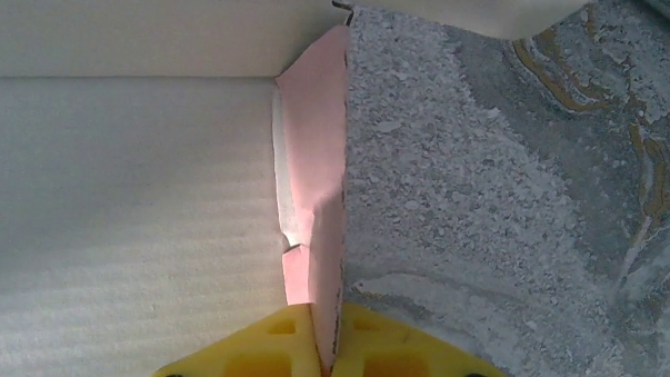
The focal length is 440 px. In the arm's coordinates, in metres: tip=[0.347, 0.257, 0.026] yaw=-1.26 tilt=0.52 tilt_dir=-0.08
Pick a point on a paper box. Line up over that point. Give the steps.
Paper box: at (135, 25)
Spot straight below the gripper: (316, 314)
Offset right in the image ~ -0.037 m
Offset up in the image ~ 0.062 m
Image right, in the arm's axes = (cos(yaw), sin(yaw)) = (cos(-1.26), sin(-1.26)) = (0.306, -0.952)
Image up, in the arm's axes = (-sin(yaw), cos(yaw)) = (0.952, 0.306)
Move = offset right * image right + offset up * image up = -0.037 * (0.306, -0.952) + 0.062 * (0.952, 0.306) = (0.048, 0.054) m
Target = tip + move = (0.347, 0.257) + (0.048, 0.054) = (0.395, 0.311) m
Length of the move = sqrt(0.048**2 + 0.054**2) = 0.072 m
Lined up already (within 0.02 m)? 0.072 >= 0.02, so no
